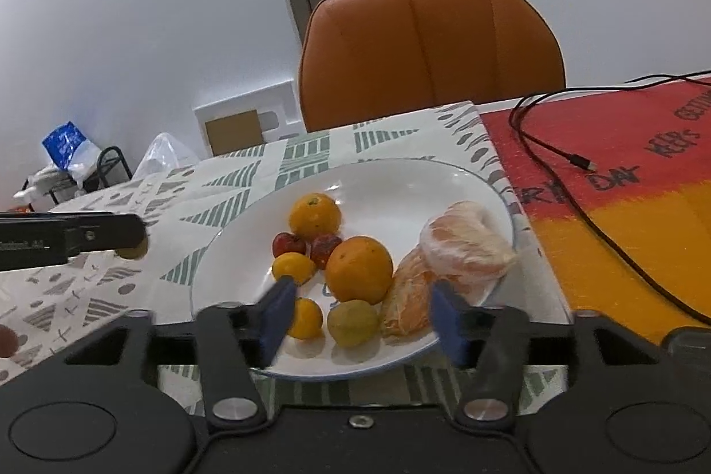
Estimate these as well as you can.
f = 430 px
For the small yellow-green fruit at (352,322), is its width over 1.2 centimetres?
yes
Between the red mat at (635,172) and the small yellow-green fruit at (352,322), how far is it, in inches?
10.7 inches
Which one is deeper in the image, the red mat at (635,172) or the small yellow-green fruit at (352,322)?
the red mat
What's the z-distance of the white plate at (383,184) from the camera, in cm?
32.9 centimetres
